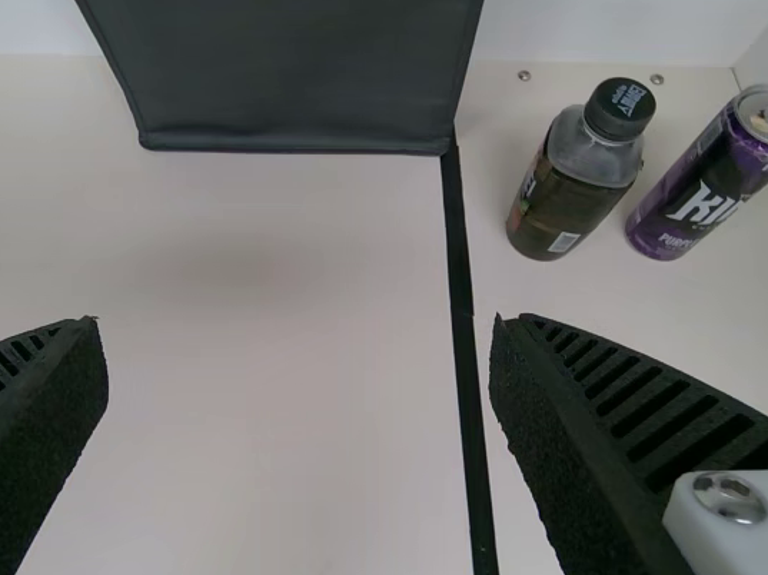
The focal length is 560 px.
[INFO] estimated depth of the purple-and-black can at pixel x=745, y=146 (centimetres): 36.8
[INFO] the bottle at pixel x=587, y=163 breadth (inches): 2.6
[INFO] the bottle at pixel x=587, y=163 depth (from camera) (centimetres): 38.2
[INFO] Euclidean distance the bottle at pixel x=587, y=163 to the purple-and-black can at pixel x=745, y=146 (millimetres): 101
